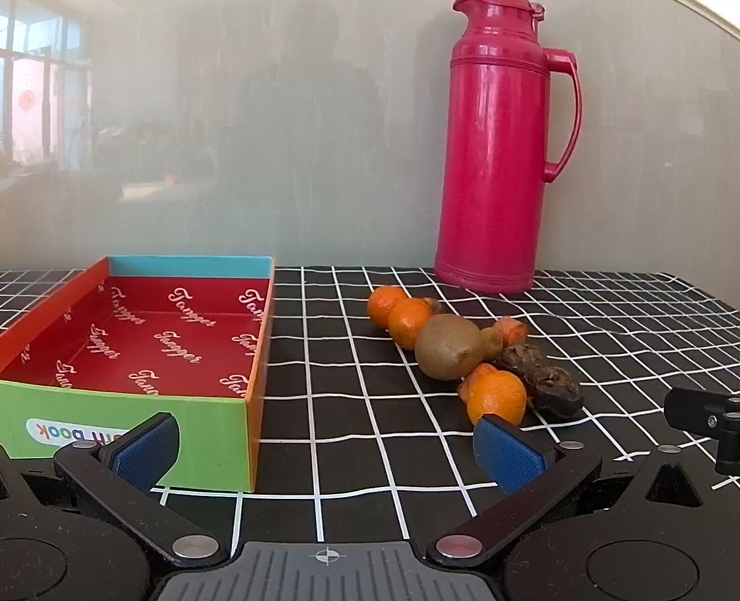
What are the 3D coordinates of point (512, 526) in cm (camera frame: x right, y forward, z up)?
(2.5, 6.6, -3.8)

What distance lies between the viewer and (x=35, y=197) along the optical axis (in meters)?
0.52

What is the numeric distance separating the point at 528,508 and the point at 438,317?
261mm

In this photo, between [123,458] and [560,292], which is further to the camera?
[560,292]

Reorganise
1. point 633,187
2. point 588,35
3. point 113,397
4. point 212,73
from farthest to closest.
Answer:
1. point 633,187
2. point 588,35
3. point 212,73
4. point 113,397

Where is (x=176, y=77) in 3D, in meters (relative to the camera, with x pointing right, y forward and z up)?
(-0.250, 0.505, 0.301)

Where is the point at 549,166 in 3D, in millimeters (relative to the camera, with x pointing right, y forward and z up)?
(224, 506, 164)

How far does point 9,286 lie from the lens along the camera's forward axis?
43.7cm

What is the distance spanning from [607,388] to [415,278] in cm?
29.2

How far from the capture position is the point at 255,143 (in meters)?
0.56

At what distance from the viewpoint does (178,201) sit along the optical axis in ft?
1.84

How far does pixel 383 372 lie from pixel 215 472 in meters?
0.17

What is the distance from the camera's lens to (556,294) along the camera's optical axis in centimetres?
54.9

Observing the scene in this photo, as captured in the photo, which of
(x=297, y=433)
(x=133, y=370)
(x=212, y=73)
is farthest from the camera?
(x=212, y=73)

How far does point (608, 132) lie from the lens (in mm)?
617

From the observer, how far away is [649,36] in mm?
567

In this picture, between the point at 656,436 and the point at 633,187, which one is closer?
the point at 656,436

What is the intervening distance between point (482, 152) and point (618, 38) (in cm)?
39.3

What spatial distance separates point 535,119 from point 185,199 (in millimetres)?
462

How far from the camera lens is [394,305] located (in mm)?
390

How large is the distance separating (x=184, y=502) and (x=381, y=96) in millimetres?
534

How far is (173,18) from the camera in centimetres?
47.4
